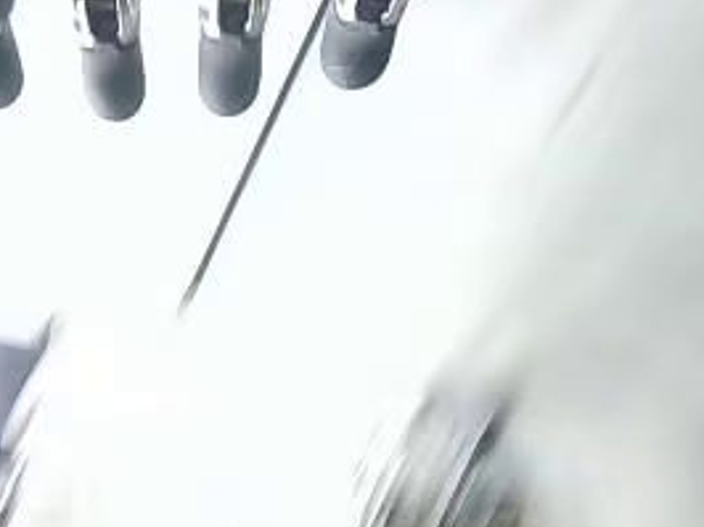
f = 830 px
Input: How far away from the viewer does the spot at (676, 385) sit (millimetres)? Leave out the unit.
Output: 1080
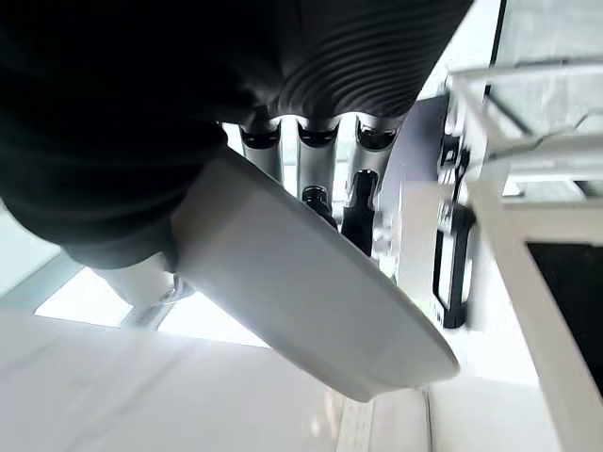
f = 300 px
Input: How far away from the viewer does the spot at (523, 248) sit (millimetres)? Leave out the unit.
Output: 326
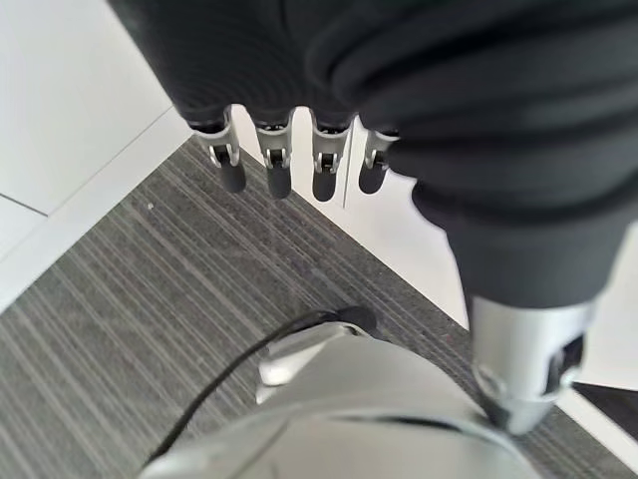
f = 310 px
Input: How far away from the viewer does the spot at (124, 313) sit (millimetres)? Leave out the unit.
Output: 619
